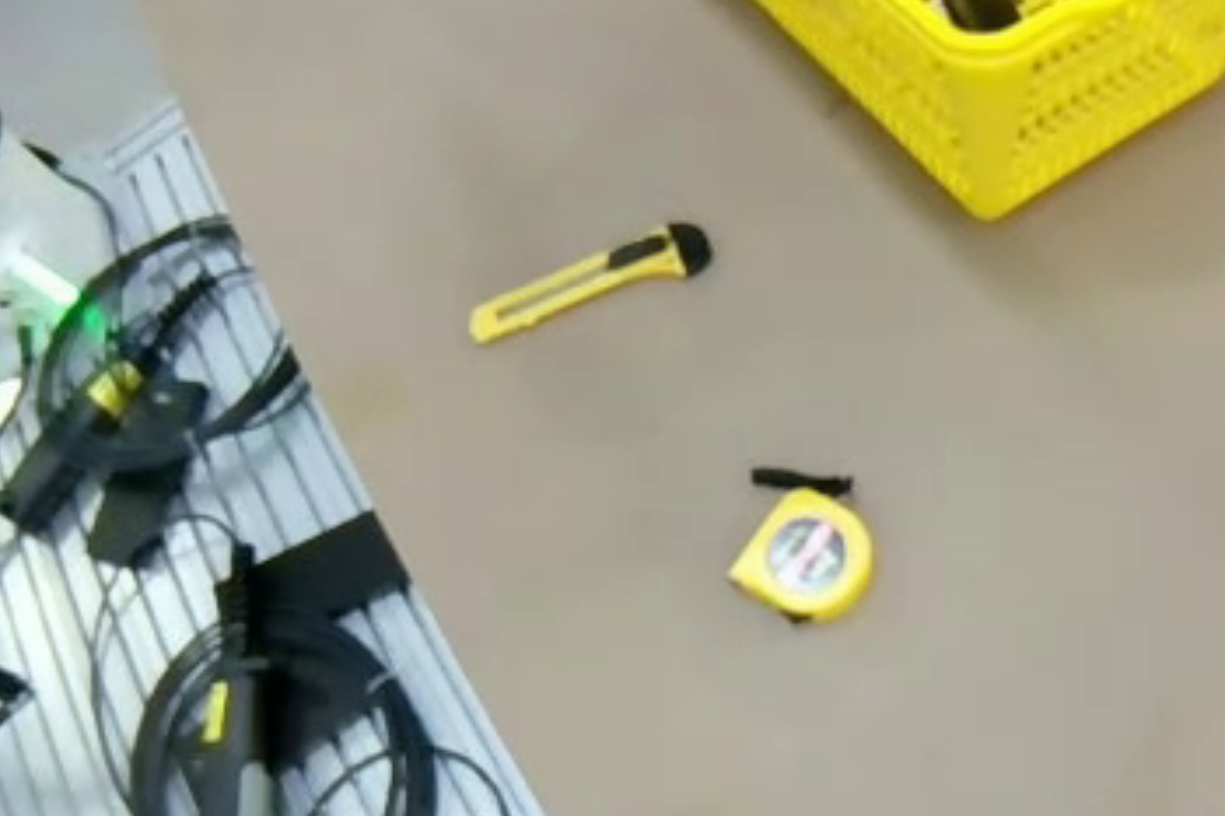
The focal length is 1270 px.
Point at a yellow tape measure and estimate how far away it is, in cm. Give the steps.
Location: (803, 562)
Endpoints: (791, 613), (824, 480)
Span in the image = √((824 − 791)² + (613 − 480)²) = 137 px
Physical span ≈ 6.8 cm
Distance = focal length × physical span / span in the image = 1270 × 6.8 / 137 = 63.0 cm
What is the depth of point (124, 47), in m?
2.192
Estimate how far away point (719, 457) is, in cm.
66.7
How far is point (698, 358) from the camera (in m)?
0.689
